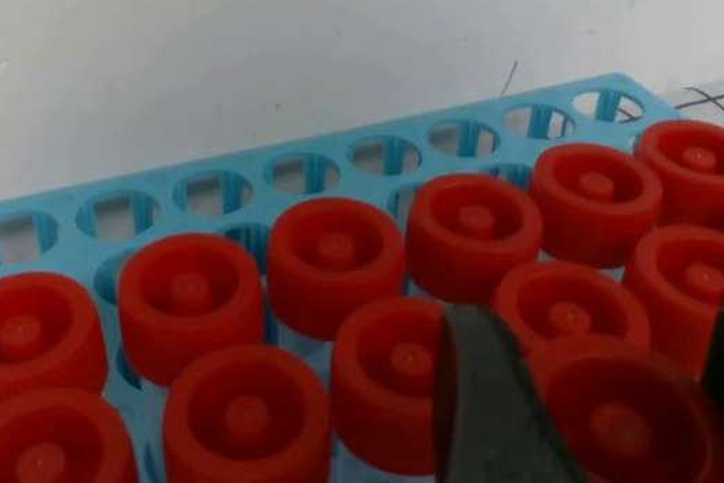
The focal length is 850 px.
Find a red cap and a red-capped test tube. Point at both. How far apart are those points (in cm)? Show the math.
Red cap: at (24, 332), depth ~ 16.8 cm
Red-capped test tube: at (335, 246), depth ~ 18.6 cm
Gap in the image plane ~ 6.4 cm
Depth gap = 18.6 - 16.8 = 1.8 cm
Straight-line distance = sqrt(gap in the image plane**2 + depth gap**2) = sqrt(6.4**2 + 1.8**2) = 6.6 cm
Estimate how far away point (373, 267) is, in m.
0.177
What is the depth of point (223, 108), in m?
0.338
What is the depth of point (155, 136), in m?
0.331
